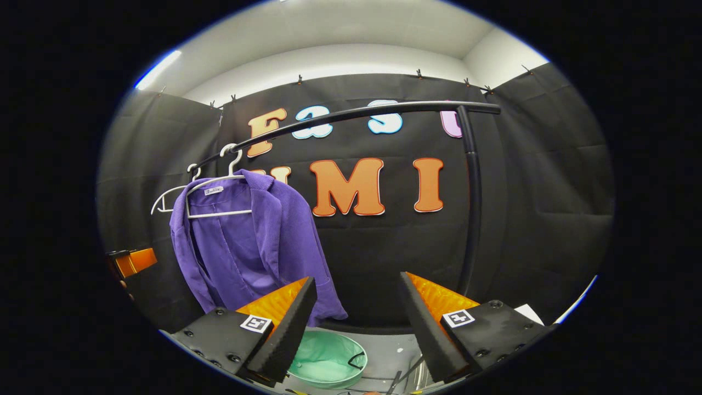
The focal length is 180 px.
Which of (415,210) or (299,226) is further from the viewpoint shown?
(415,210)

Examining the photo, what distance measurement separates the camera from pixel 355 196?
0.921 m

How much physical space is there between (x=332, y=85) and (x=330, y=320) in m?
1.867

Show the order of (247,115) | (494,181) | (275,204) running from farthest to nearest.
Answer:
(247,115) → (494,181) → (275,204)

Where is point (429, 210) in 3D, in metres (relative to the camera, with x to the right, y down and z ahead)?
(0.418, 0.057, 0.881)

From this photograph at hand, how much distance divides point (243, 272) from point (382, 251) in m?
0.714

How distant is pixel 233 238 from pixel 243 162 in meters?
0.788

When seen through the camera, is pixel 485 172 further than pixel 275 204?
Yes

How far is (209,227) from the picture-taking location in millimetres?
379

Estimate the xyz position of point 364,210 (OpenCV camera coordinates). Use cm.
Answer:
(6.7, 5.6, 91.8)

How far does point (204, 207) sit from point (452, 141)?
45.78 inches

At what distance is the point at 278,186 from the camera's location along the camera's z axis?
447 mm

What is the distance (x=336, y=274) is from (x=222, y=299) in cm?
69.8

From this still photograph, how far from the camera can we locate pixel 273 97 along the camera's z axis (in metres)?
0.939

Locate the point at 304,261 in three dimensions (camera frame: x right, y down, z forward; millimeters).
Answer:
(-131, 190, 449)

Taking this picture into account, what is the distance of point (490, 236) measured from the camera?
831mm

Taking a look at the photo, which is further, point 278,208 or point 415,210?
point 415,210

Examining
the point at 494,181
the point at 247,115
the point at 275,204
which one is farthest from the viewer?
the point at 247,115

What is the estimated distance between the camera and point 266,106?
3.106 feet

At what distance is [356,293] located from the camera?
97.1 cm

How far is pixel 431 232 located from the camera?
0.890 metres

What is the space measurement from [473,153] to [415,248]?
0.861 metres

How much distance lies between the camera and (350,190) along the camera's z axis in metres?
0.916
